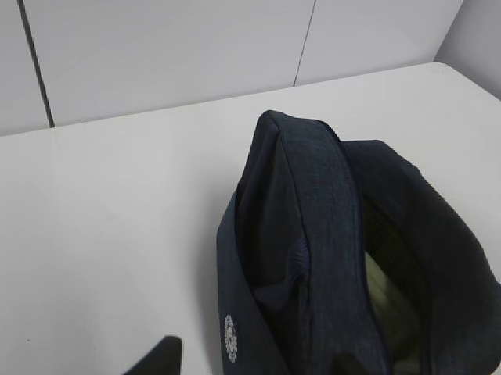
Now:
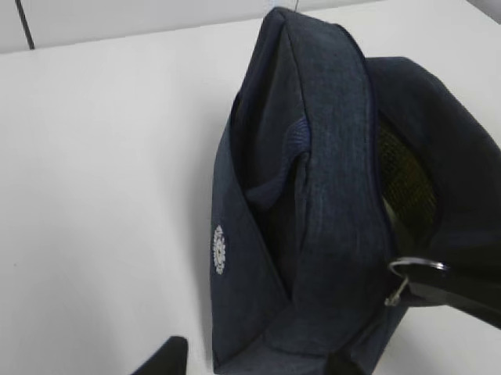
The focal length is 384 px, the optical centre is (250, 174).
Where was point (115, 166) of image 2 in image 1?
[124, 238]
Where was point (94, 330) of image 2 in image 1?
out of view
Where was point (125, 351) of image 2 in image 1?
out of view
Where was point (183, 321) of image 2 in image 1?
out of view
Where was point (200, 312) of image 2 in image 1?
out of view
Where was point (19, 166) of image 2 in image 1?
[35, 240]
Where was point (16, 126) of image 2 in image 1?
[33, 201]
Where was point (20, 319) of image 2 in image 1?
out of view
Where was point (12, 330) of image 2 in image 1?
out of view
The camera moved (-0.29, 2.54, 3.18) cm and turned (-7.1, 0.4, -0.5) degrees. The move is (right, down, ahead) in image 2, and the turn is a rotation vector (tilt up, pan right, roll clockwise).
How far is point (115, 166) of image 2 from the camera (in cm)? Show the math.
Match in image 1: (124, 238)
Lens distortion: small
With the camera's turn undone = (124, 238) rotated by (7.1, -0.4, 0.5) degrees = (122, 189)
Disparity in y = 189 - 166 = 23 px
Pixels from centre = 189 - 174 = 15 px
Depth = (focal length * move down - pixels from centre * move ahead) / disparity = (384 * 2.54 - 15 * 3.18) / 23 = (975.36 - 47.7) / 23 = 927.66 / 23 = 40.3 cm
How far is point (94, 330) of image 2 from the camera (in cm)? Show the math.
Match in image 1: out of view, so can't triangulate
Estimated depth: about 31.4 cm
